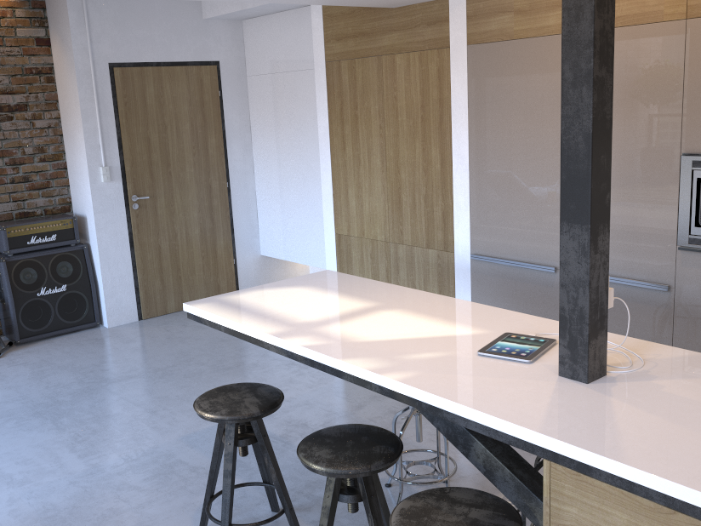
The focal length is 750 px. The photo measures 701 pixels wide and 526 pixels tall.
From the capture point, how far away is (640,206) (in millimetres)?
3491

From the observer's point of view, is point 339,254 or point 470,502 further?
point 339,254

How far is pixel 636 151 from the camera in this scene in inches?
136

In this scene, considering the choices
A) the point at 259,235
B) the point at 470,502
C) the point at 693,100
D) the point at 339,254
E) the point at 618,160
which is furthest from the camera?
the point at 259,235

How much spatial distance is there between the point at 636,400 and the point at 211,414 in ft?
4.96

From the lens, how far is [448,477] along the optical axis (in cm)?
320

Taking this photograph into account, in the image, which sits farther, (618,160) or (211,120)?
(211,120)

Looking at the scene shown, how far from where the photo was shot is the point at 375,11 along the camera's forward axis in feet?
15.0

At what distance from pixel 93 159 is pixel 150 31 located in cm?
115

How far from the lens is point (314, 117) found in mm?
6104

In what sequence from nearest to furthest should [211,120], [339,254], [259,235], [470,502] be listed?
[470,502] → [339,254] → [211,120] → [259,235]

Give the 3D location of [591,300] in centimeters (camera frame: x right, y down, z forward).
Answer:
(68, 10, 214)

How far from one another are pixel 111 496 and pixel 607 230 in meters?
2.57

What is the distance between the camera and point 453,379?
228cm

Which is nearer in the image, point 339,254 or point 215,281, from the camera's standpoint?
point 339,254

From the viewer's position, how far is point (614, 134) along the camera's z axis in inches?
139

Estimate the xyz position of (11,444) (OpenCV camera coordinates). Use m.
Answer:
(-1.86, 1.00, 4.09)

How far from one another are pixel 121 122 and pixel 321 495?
383 centimetres

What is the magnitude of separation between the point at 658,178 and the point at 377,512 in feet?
6.52

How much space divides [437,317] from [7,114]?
14.8 ft

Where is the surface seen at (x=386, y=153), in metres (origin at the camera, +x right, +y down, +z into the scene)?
(0.23, -0.68, 4.73)

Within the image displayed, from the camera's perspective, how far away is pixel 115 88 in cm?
599

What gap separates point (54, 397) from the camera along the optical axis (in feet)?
15.6
